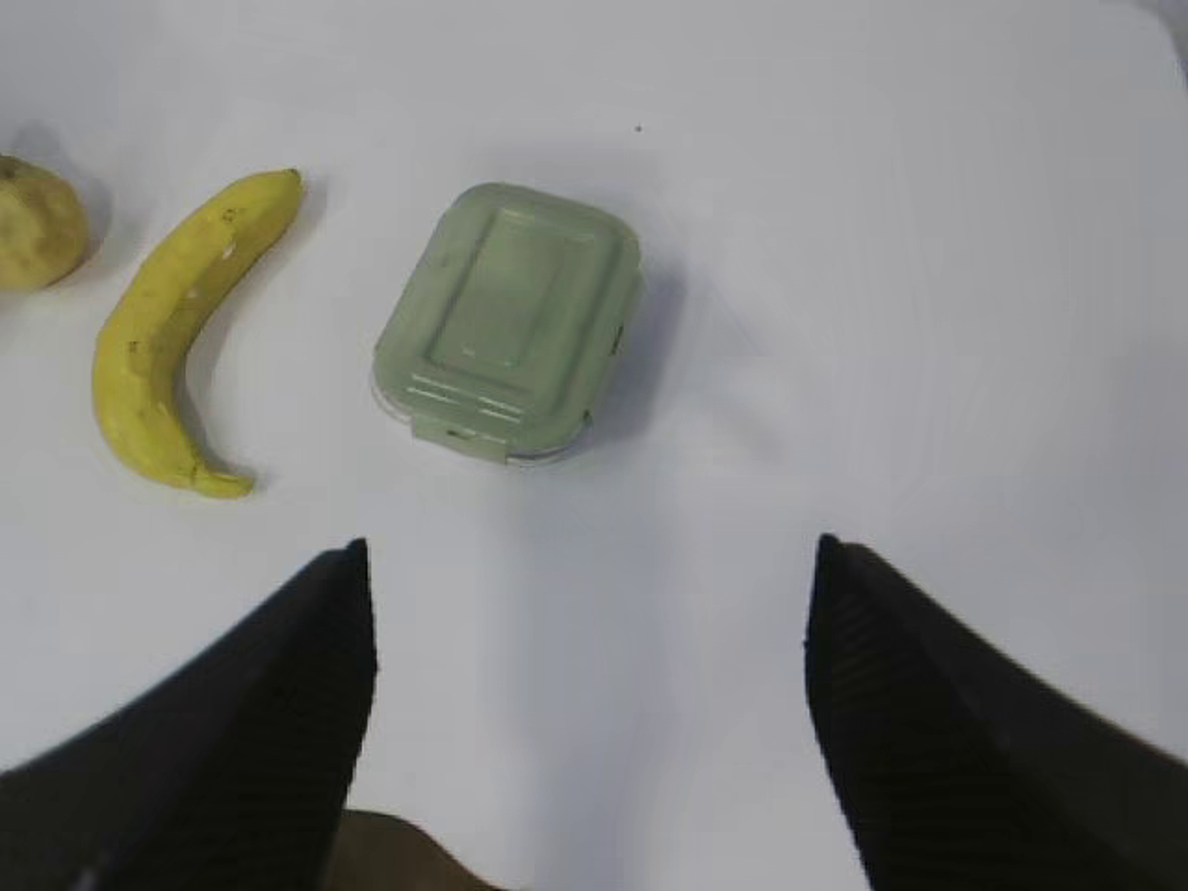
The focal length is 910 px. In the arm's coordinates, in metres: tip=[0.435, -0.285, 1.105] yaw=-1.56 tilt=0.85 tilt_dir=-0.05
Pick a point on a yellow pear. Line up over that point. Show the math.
Yellow pear: pixel (43, 218)
Spot straight below the gripper: (529, 753)
Offset right in the picture ≈ -0.241 m
Offset up in the picture ≈ 0.247 m
Picture right, in the arm's axes = (cos(yaw), sin(yaw)) = (cos(-1.56), sin(-1.56)) = (0.011, -1.000)
Picture up, in the arm's axes = (-sin(yaw), cos(yaw)) = (1.000, 0.011)
Move = offset right · picture right + offset up · picture up = -0.241 · (0.011, -1.000) + 0.247 · (1.000, 0.011) = (0.244, 0.244) m
Goal = tip + move = (0.435, -0.285) + (0.244, 0.244) = (0.679, -0.041) m
Length of the move = √(0.244² + 0.244²) = 0.345 m
Already lined up (within 0.02 m)? 0.345 ≥ 0.02, so no
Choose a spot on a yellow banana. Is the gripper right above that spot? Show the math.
Yellow banana: pixel (179, 286)
Spot straight below the gripper: (529, 753)
Offset right in the picture ≈ -0.176 m
Offset up in the picture ≈ 0.216 m
Picture right, in the arm's axes = (cos(yaw), sin(yaw)) = (cos(-1.56), sin(-1.56)) = (0.011, -1.000)
Picture up, in the arm's axes = (-sin(yaw), cos(yaw)) = (1.000, 0.011)
Move = offset right · picture right + offset up · picture up = -0.176 · (0.011, -1.000) + 0.216 · (1.000, 0.011) = (0.214, 0.178) m
Goal = tip + move = (0.435, -0.285) + (0.214, 0.178) = (0.649, -0.107) m
Length of the move = √(0.214² + 0.178²) = 0.278 m
Lined up (within 0.02 m)? 0.278 ≥ 0.02, so no
